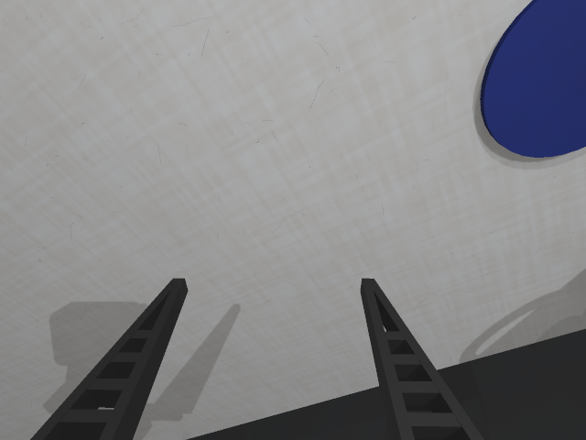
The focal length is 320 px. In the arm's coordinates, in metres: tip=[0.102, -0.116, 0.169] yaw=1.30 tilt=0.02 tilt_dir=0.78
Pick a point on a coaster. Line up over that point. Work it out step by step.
Coaster: at (538, 81)
Going straight down, the gripper lands at: (280, 174)
Gap right in the image ≈ 0.133 m
Gap up in the image ≈ 0.052 m
Image right, in the arm's axes = (cos(yaw), sin(yaw)) = (cos(1.30), sin(1.30)) = (0.267, 0.964)
Image up, in the arm's axes = (-sin(yaw), cos(yaw)) = (-0.964, 0.267)
Move = gap right × image right + gap up × image up = 0.133 × (0.267, 0.964) + 0.052 × (-0.964, 0.267) = (-0.015, 0.142) m
Target = tip + move = (0.102, -0.116) + (-0.015, 0.142) = (0.087, 0.026) m
Length of the move = √((-0.015)² + 0.142²) = 0.143 m
Lined up already (within 0.02 m)? 0.143 ≥ 0.02, so no
